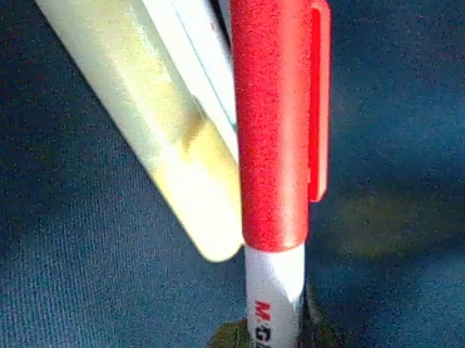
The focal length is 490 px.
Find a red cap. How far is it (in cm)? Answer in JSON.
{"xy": [281, 21], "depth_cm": 6.9}
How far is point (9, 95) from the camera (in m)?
0.107
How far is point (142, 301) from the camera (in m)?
0.131
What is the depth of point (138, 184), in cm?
13.1
